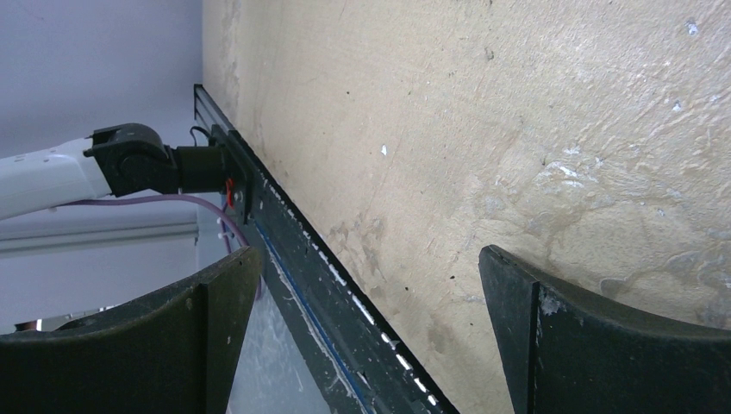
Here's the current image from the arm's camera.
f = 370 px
Which is the far one, the point at (412, 387) or the point at (119, 252)?
The point at (119, 252).
Which is the far one, the point at (415, 355) or the point at (136, 36)?
The point at (136, 36).
Which is the far one, the point at (690, 240) or the point at (443, 281)?
The point at (443, 281).
